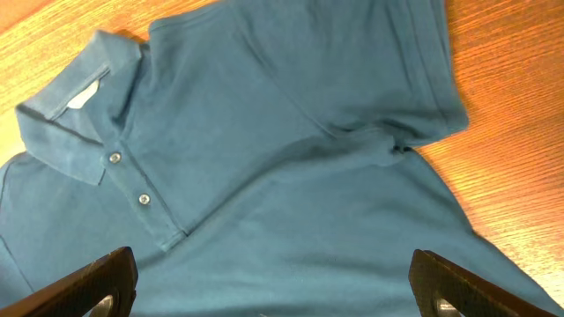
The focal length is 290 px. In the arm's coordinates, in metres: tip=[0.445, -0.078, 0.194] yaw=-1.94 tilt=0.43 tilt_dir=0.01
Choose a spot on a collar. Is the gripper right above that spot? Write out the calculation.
Collar: at (63, 149)
Spot straight below the gripper: (313, 186)
Offset right in the image: about -0.301 m
Offset up in the image: about 0.035 m
Image right, in the arm's axes = (cos(yaw), sin(yaw)) = (cos(-1.94), sin(-1.94)) = (-0.361, -0.933)
Image up, in the arm's axes = (-sin(yaw), cos(yaw)) = (0.933, -0.361)
Move = offset right * image right + offset up * image up = -0.301 * (-0.361, -0.933) + 0.035 * (0.933, -0.361) = (0.141, 0.268) m
Target = tip + move = (0.445, -0.078) + (0.141, 0.268) = (0.586, 0.190) m
Length of the move = sqrt(0.141^2 + 0.268^2) = 0.303 m
Lined up (within 0.02 m)? 0.303 >= 0.02, so no
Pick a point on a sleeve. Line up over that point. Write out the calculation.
Sleeve: at (353, 56)
Spot straight below the gripper: (313, 186)
Offset right in the image: about 0.037 m
Offset up in the image: about 0.128 m
Image right, in the arm's axes = (cos(yaw), sin(yaw)) = (cos(-1.94), sin(-1.94)) = (-0.361, -0.933)
Image up, in the arm's axes = (-sin(yaw), cos(yaw)) = (0.933, -0.361)
Move = offset right * image right + offset up * image up = 0.037 * (-0.361, -0.933) + 0.128 * (0.933, -0.361) = (0.106, -0.081) m
Target = tip + move = (0.445, -0.078) + (0.106, -0.081) = (0.551, -0.159) m
Length of the move = sqrt(0.106^2 + (-0.081)^2) = 0.133 m
Lined up to begin with (within 0.02 m)? 0.133 >= 0.02, so no
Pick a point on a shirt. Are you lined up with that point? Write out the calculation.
Shirt: at (232, 163)
Spot straight below the gripper: (313, 186)
Offset right in the image: about -0.088 m
Offset up in the image: about 0.022 m
Image right, in the arm's axes = (cos(yaw), sin(yaw)) = (cos(-1.94), sin(-1.94)) = (-0.361, -0.933)
Image up, in the arm's axes = (-sin(yaw), cos(yaw)) = (0.933, -0.361)
Move = offset right * image right + offset up * image up = -0.088 * (-0.361, -0.933) + 0.022 * (0.933, -0.361) = (0.052, 0.074) m
Target = tip + move = (0.445, -0.078) + (0.052, 0.074) = (0.497, -0.004) m
Length of the move = sqrt(0.052^2 + 0.074^2) = 0.090 m
Lined up (within 0.02 m)? 0.090 >= 0.02, so no
